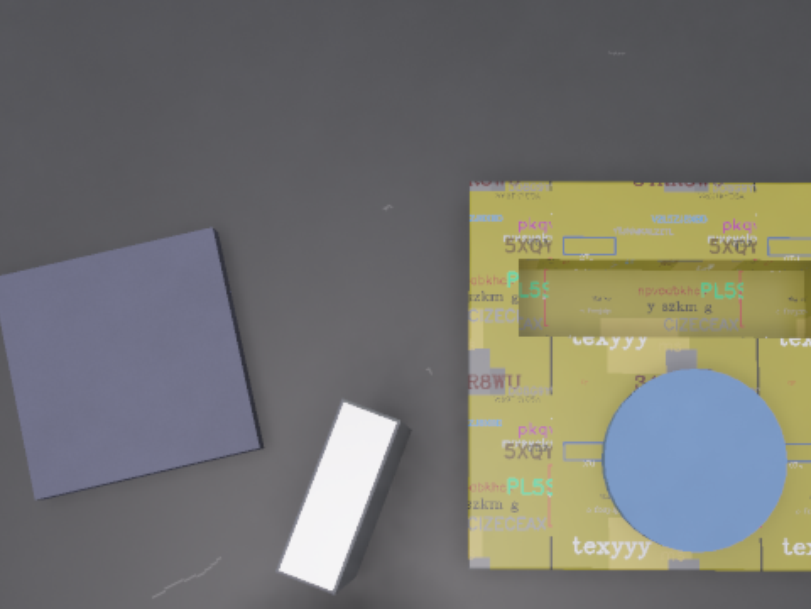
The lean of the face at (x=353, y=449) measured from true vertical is 90 degrees.
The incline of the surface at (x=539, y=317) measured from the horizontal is 0 degrees.
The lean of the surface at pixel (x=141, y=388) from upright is 90 degrees.
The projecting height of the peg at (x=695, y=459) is 1 cm.
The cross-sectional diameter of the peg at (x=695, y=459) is 5 cm.
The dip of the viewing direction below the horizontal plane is 83 degrees.
